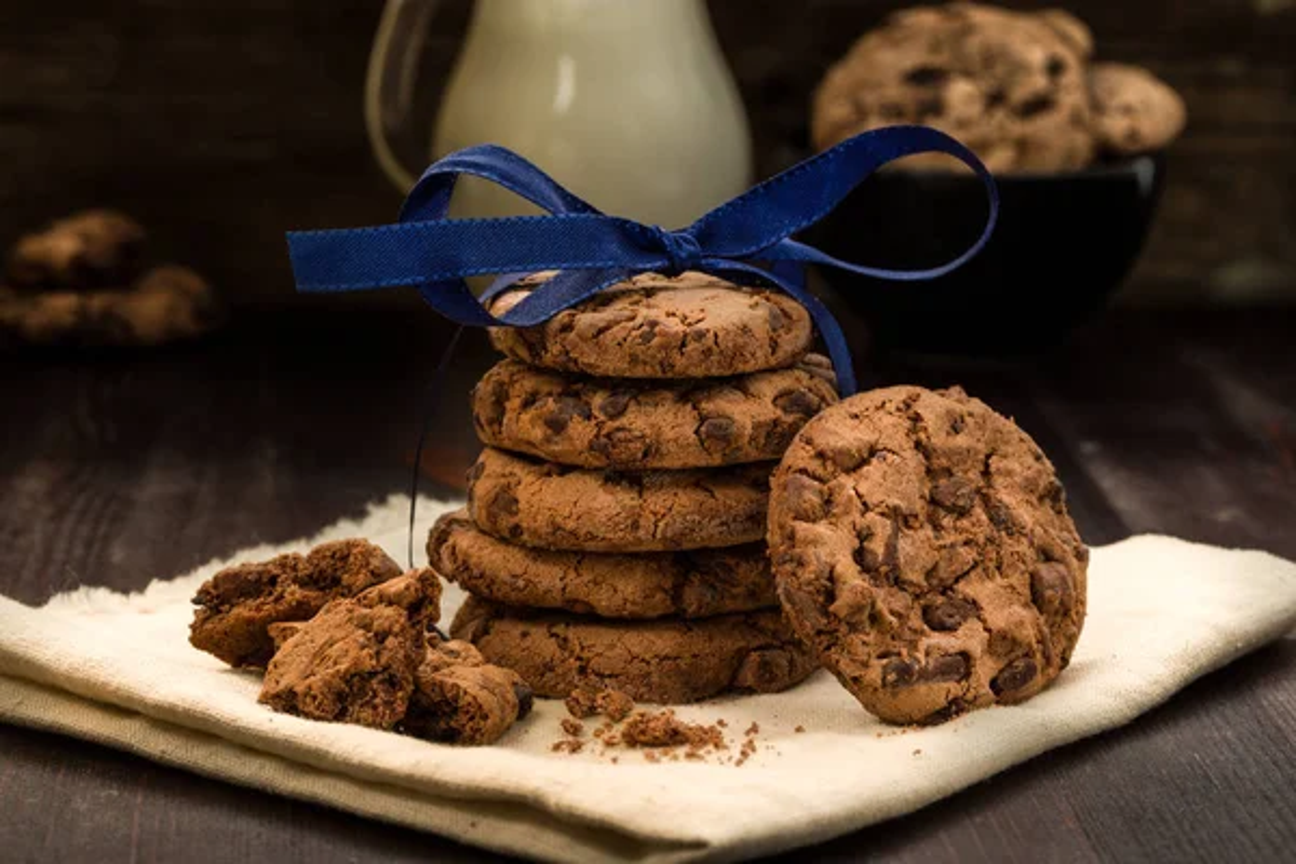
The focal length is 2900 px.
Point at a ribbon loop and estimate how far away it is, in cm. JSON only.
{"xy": [612, 236], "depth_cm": 54.5}
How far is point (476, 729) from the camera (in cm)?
50.8
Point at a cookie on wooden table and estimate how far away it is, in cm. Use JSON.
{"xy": [651, 415], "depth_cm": 52.7}
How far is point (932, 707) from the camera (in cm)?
51.2
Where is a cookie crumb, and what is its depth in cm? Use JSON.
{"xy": [668, 733], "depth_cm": 51.0}
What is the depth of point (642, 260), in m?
0.549
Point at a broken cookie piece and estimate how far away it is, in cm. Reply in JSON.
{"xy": [279, 597], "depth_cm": 54.0}
